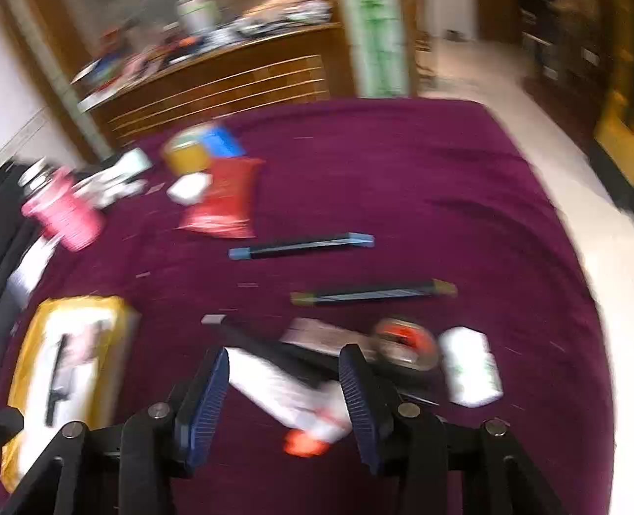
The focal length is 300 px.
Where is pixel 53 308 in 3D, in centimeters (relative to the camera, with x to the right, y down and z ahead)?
(-37.5, 6.9, 31.1)

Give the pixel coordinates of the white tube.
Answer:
(283, 389)

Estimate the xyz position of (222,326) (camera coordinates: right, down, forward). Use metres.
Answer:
(-0.097, 0.071, 0.300)

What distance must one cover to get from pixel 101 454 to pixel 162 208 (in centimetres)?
46.5

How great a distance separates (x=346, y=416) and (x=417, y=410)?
15.7 cm

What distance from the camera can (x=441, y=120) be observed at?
47.2 centimetres

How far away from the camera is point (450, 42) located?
3030 mm

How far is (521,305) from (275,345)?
0.25 m

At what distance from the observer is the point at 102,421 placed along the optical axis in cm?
21.8

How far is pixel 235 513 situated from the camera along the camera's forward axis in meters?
0.18

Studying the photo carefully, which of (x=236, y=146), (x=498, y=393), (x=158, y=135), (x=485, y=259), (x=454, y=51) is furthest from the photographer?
(x=454, y=51)

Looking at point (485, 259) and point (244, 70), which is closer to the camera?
point (485, 259)

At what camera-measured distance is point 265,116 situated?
0.57 metres

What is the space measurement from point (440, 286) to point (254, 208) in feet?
0.85

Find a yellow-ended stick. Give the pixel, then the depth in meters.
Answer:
(372, 293), 0.287 meters

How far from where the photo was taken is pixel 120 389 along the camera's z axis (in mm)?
262

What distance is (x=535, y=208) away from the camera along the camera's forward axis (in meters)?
0.32

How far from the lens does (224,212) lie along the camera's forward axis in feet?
1.23

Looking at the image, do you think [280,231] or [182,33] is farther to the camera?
[182,33]
